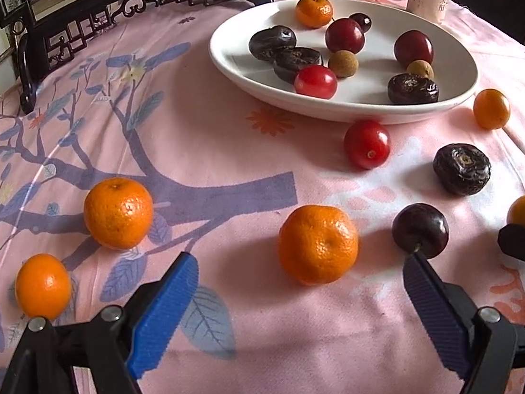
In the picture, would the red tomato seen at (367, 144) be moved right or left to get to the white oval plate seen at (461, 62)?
right
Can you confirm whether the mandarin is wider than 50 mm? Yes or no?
no
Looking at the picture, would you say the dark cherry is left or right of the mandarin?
right
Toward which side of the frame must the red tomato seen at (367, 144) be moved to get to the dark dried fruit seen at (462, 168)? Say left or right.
right
